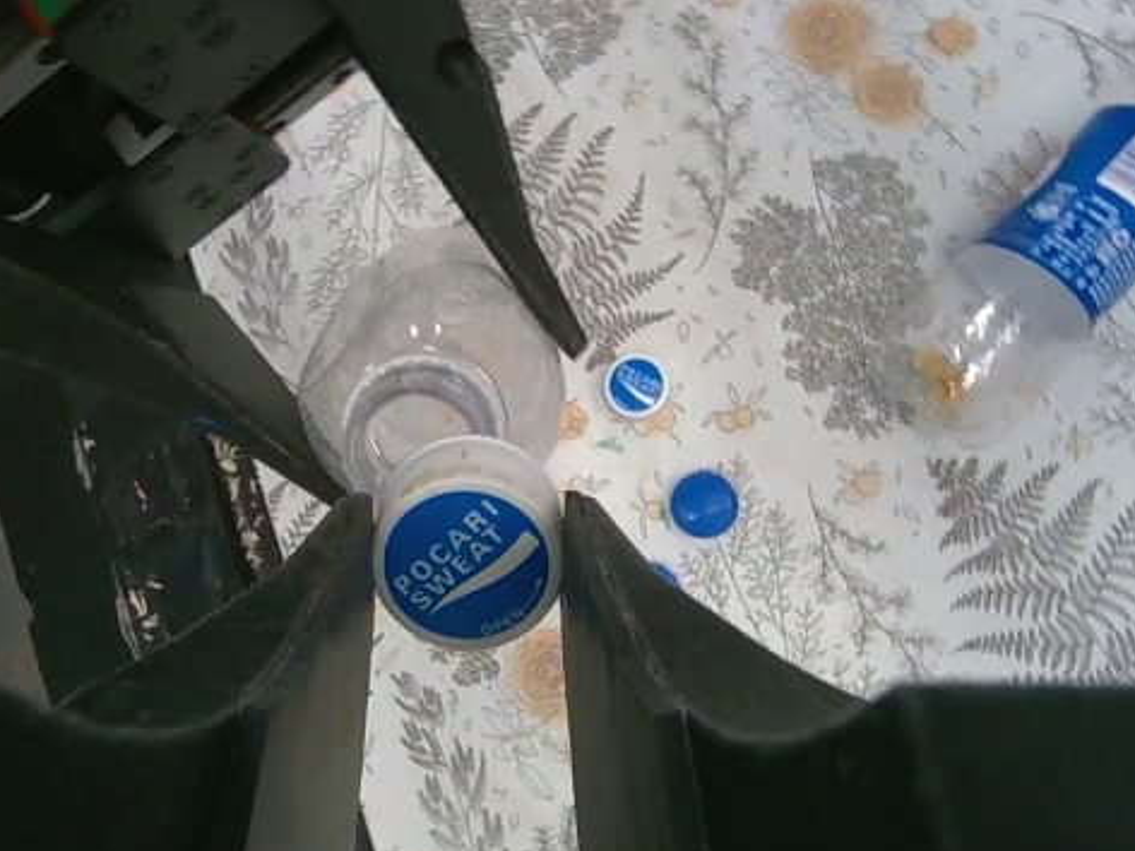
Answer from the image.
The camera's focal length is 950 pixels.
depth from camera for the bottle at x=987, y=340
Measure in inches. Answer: approx. 16.2 inches
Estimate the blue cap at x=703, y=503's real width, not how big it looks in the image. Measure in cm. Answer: approx. 3.0 centimeters
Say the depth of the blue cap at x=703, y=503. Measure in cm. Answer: approx. 42.0 centimeters
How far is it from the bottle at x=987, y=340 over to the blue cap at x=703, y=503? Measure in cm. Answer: approx. 14.3 centimeters
